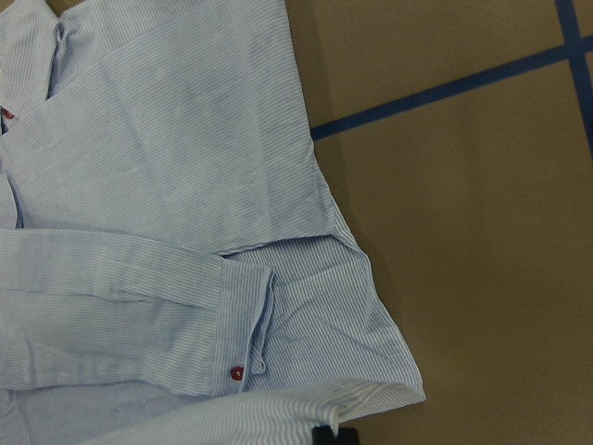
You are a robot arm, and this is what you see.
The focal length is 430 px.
Question: Given 500mm, is pixel (372,49) nearer the camera than that? Return a boolean.
Answer: true

Question: How far does the camera sit from pixel (82,336)? Give it in millimeters. A rough figure will do.
Answer: From where the picture was taken, pixel (82,336) is about 418mm away.

Question: Please report the distance between the lens and pixel (450,33). Give it in millimeters. A rough figure will do.
Answer: In this image, the depth of pixel (450,33) is roughly 300mm.

Question: What's the camera depth reading for pixel (241,71)? Give it in millimeters. A rough figure will do.
Answer: In this image, the depth of pixel (241,71) is roughly 338mm.

